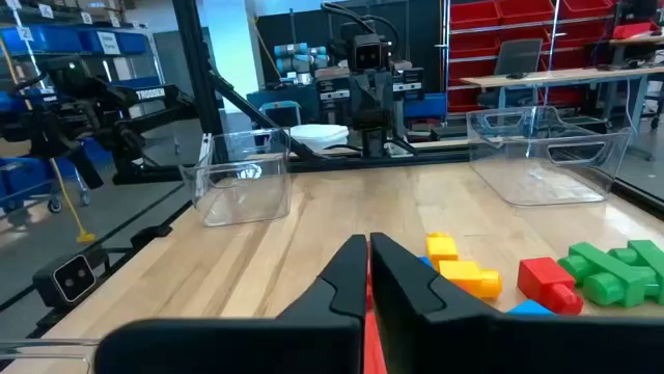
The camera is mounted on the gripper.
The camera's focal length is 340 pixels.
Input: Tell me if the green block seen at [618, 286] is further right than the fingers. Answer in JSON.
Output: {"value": true}
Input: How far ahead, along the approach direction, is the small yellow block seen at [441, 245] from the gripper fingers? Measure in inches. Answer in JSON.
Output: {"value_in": 9}
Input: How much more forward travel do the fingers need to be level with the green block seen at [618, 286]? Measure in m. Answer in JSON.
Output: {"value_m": 0.16}
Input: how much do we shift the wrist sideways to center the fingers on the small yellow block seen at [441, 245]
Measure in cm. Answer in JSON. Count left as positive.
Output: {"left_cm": -11}
